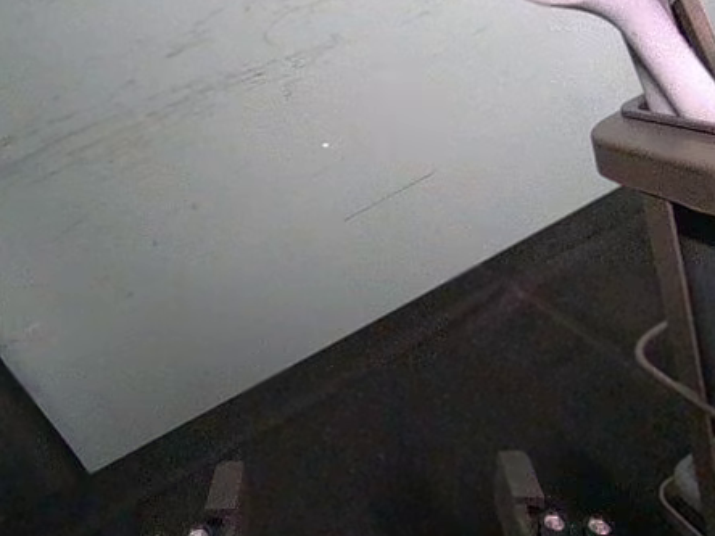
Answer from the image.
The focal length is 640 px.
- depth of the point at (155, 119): 62.2cm
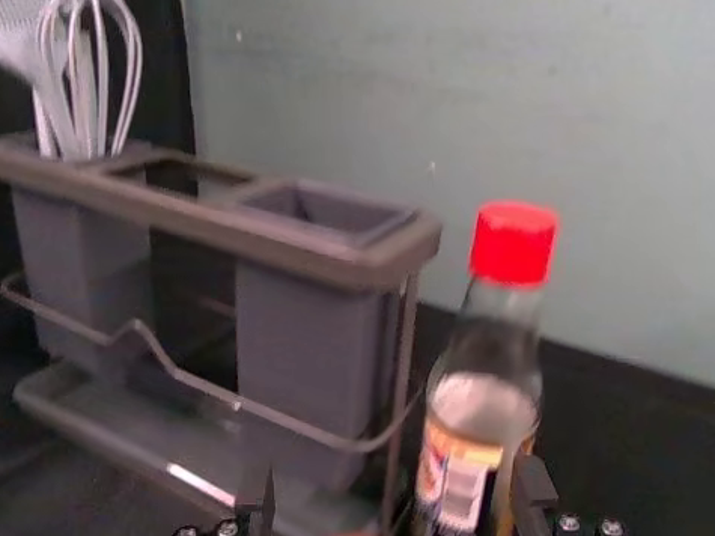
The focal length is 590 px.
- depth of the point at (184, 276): 61.7cm
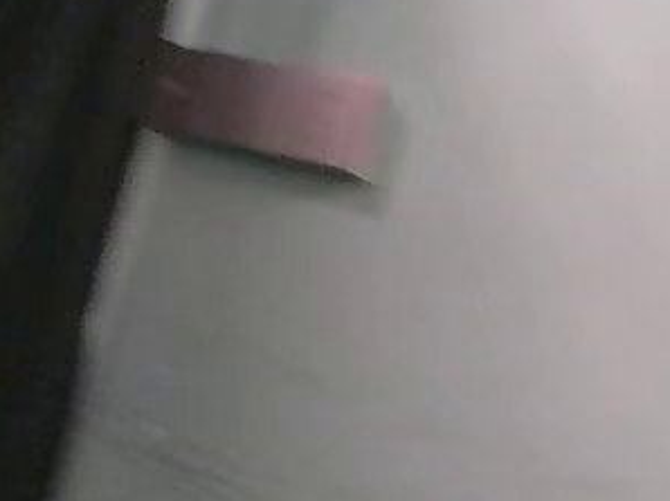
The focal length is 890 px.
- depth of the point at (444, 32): 82.5cm
